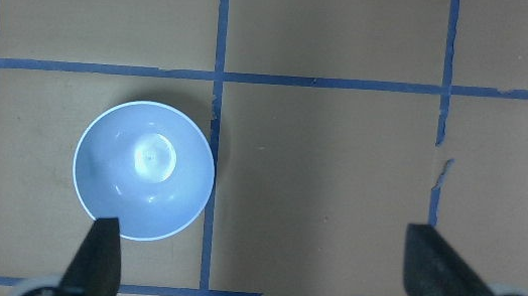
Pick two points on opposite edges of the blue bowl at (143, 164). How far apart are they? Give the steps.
Physical span: about 14.0 cm
Edge pixels: (84, 133), (204, 206)
Apparent span = sqrt((204 - 84)^2 + (206 - 133)^2) = 140 px
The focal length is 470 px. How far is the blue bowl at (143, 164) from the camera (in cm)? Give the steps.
Depth = focal length * physical span / apparent span = 470 * 14.0 / 140 = 47.0 cm
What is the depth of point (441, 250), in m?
0.12
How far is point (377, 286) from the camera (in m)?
0.51
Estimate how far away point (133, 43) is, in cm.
49.9
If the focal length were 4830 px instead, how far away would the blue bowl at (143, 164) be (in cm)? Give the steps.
Depth = focal length * physical span / apparent span = 4830 * 14.0 / 140 = 483.0 cm
